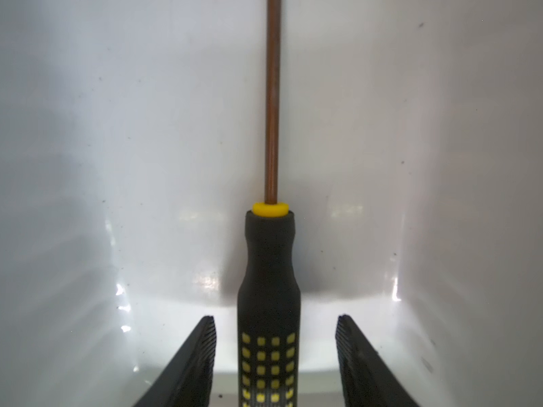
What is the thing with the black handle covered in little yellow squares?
A screwdriver

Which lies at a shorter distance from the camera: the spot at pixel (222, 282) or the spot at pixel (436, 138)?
The spot at pixel (436, 138)

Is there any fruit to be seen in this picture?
No, there's no fruit

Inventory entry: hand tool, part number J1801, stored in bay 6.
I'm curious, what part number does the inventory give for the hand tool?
J1801

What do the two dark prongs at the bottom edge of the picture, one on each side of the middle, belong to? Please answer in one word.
Gripper

